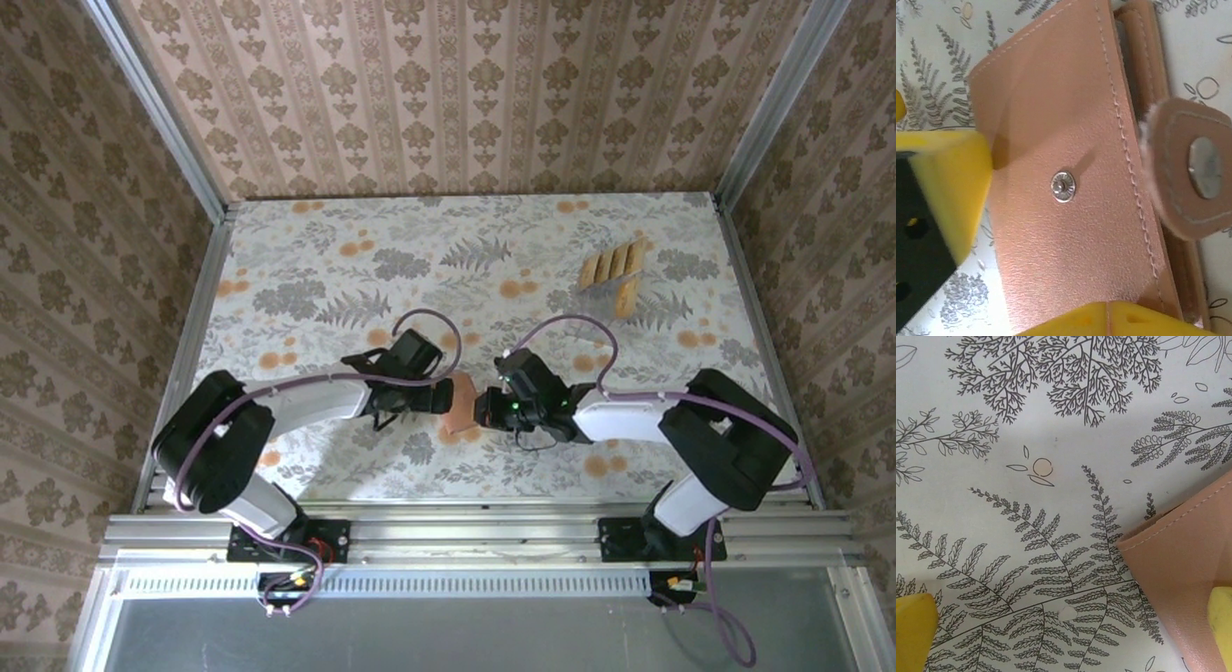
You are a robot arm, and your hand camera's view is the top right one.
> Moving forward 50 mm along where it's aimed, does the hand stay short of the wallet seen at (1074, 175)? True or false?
False
